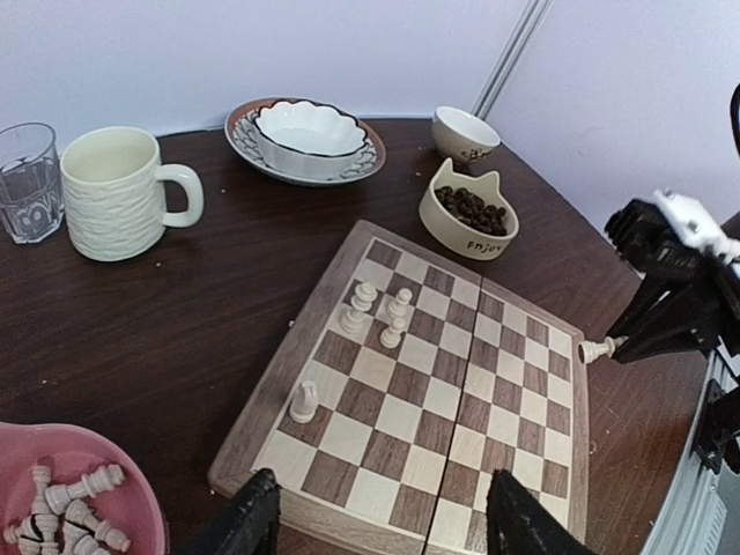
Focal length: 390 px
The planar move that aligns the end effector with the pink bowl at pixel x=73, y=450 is 19 centimetres to the left and 8 centimetres down.
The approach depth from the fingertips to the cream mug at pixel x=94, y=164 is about 23 centimetres.
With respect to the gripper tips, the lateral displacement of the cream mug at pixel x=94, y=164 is 26 centimetres to the left.
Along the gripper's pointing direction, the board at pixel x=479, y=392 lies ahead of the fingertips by 18 centimetres.
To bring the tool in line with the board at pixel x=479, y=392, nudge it right.
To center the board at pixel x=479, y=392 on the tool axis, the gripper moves 8 centimetres to the right and 12 centimetres down.
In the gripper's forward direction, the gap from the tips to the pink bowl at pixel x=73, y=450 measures 6 centimetres.
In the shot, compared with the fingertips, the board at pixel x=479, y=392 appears higher.
